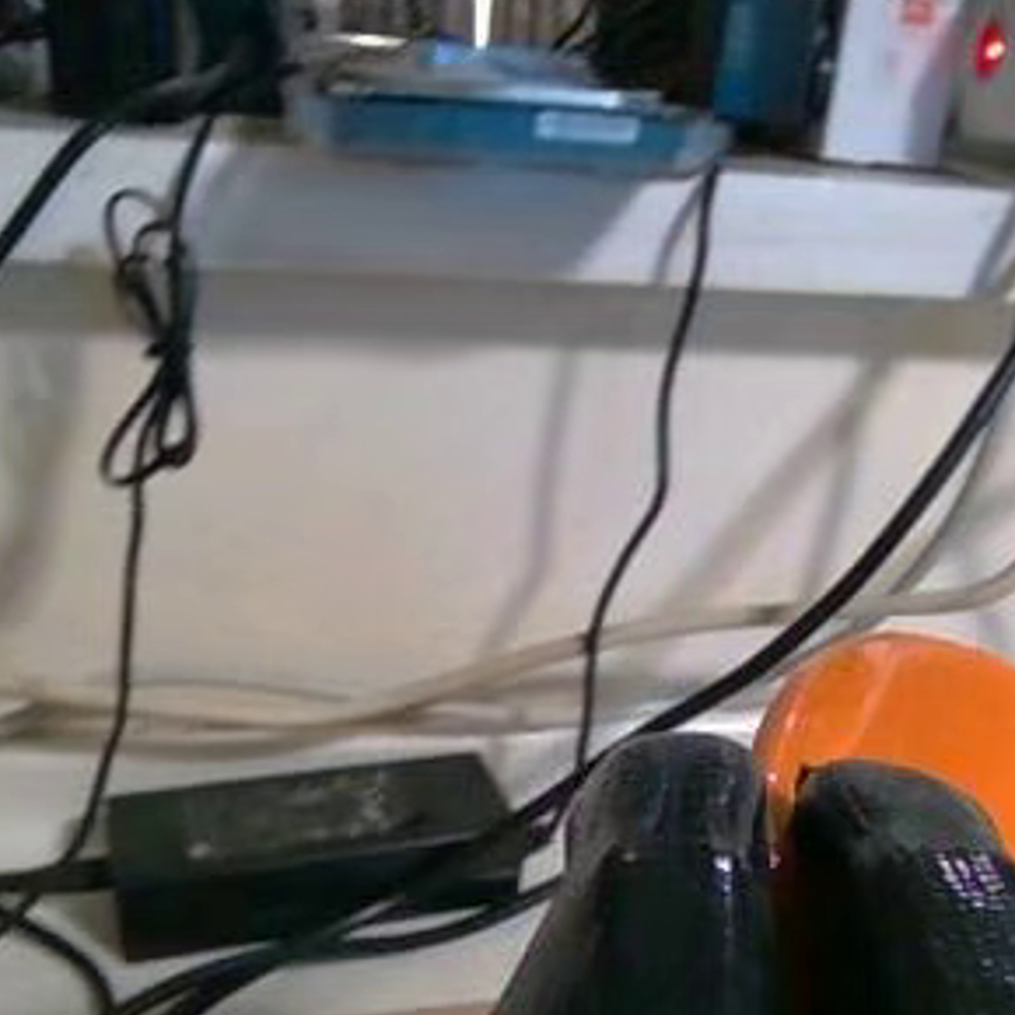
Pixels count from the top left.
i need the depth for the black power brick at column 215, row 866 Maybe 443 mm.
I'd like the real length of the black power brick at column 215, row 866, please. 119 mm.
